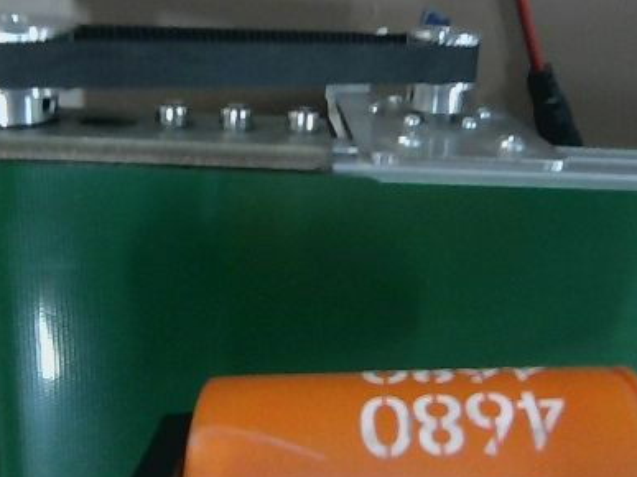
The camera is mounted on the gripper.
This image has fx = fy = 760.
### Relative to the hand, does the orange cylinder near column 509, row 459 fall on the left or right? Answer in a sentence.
To bring the tool in line with the orange cylinder near column 509, row 459, nudge it right.

